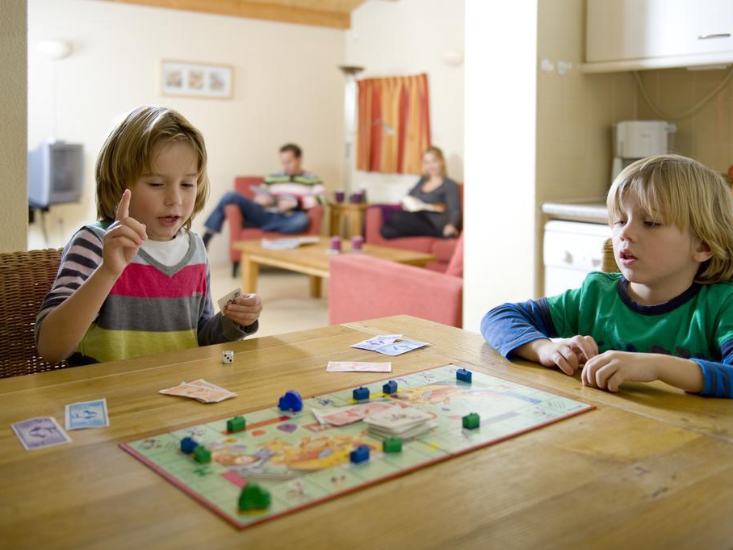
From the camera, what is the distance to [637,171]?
5.01ft

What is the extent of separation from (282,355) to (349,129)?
7509 millimetres

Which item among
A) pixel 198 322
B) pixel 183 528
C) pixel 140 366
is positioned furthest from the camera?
pixel 198 322

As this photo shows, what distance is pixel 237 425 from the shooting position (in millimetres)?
1080

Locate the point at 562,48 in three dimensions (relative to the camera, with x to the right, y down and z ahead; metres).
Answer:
(0.83, -0.96, 3.54)

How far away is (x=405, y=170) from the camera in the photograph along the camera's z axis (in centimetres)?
796

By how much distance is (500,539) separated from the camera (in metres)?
0.80

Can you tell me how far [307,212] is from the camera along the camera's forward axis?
7.66 m

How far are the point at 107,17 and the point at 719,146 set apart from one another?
19.3ft

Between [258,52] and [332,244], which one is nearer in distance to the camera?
[332,244]

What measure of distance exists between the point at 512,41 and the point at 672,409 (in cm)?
264

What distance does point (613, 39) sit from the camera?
3.47 m

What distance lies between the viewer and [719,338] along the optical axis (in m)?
1.43

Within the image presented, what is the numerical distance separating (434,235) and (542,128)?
340 cm

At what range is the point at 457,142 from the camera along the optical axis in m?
7.44

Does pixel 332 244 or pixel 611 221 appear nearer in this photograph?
pixel 611 221

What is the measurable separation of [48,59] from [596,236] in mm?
5782

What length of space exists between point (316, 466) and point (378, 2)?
8040 millimetres

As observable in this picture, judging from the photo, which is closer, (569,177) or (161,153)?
(161,153)

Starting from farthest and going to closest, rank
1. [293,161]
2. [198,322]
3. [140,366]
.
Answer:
[293,161], [198,322], [140,366]

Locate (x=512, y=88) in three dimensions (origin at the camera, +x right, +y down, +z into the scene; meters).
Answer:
(0.62, -0.80, 3.58)

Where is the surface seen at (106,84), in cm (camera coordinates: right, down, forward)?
(-236, -173, 768)

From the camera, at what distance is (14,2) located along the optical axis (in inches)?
86.6
